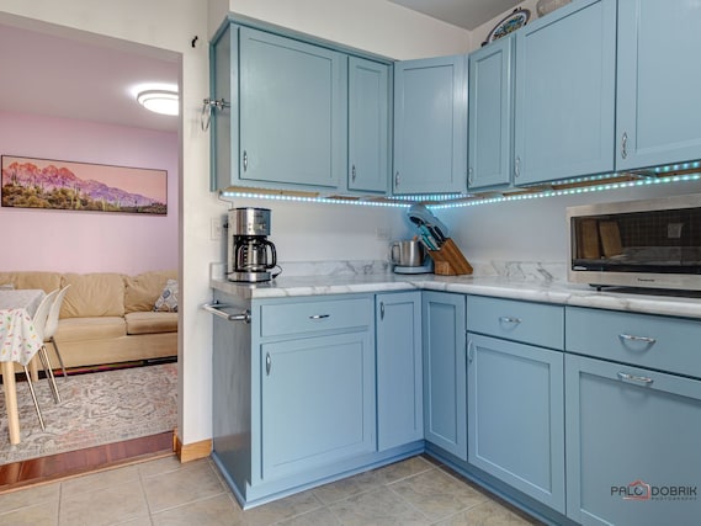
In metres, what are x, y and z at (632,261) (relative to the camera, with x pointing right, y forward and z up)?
(1.03, 1.62, 0.00)

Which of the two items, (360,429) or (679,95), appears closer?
(679,95)

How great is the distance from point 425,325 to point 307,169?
3.35 ft

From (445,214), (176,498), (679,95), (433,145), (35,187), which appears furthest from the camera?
(35,187)

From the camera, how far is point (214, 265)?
7.54 ft

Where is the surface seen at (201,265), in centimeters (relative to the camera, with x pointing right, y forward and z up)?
(-79, 228, -1)

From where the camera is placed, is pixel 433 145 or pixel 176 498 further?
pixel 433 145

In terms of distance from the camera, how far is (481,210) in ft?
9.07

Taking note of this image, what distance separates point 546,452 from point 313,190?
1.59 m

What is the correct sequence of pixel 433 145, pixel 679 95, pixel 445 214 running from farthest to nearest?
pixel 445 214
pixel 433 145
pixel 679 95

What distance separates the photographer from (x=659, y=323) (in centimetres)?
137

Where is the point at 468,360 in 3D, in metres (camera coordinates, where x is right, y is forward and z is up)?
(0.54, 2.01, -0.45)

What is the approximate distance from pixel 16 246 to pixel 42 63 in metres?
2.06

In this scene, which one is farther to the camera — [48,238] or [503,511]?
[48,238]

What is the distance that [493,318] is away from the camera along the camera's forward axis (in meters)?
1.90

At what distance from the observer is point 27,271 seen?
14.2 feet

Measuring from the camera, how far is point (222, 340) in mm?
2156

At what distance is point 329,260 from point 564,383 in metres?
1.48

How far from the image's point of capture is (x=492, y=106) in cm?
226

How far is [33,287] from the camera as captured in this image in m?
4.16

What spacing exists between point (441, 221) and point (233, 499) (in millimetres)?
2089

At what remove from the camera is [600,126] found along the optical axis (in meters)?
1.82

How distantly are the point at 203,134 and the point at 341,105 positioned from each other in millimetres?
757
